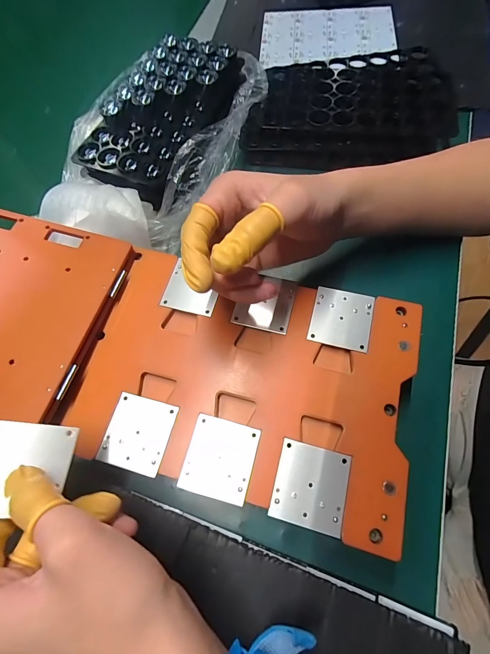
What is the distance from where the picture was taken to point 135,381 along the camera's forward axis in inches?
9.49

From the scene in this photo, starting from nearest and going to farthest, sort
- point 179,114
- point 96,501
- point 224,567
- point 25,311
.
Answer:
point 96,501 < point 224,567 < point 25,311 < point 179,114

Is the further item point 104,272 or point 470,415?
point 470,415

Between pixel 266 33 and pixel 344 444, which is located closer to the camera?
pixel 344 444

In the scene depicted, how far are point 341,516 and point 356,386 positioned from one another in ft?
0.269

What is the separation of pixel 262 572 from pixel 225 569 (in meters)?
0.023

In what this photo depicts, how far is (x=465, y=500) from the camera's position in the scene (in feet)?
1.301

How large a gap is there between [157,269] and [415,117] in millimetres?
290

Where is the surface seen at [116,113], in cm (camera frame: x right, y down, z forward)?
(-12.4, -20.4, 31.5)

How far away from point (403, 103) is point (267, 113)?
5.37 inches

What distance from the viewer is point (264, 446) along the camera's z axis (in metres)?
0.219

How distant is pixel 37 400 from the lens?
8.47 inches

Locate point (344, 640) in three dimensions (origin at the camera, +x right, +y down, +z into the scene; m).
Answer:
(0.058, 0.183, 0.191)

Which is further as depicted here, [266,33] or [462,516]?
[266,33]

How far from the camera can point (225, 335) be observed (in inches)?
9.93

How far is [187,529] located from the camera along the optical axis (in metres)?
0.215

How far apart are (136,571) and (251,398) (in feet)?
0.381

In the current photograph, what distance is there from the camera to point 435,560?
0.727 feet

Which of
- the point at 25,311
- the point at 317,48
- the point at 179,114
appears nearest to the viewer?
the point at 25,311

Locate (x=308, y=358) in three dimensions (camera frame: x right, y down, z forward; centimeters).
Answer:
(4.6, 2.3, 24.0)

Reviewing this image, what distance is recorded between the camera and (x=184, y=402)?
0.765ft

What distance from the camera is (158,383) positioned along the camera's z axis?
24.1 cm

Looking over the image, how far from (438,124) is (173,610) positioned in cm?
42.7
